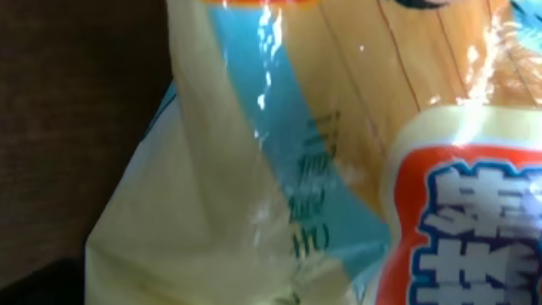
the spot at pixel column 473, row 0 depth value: 7.0 cm.
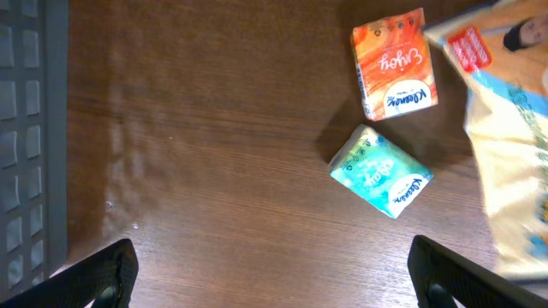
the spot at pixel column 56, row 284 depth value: 6.4 cm.
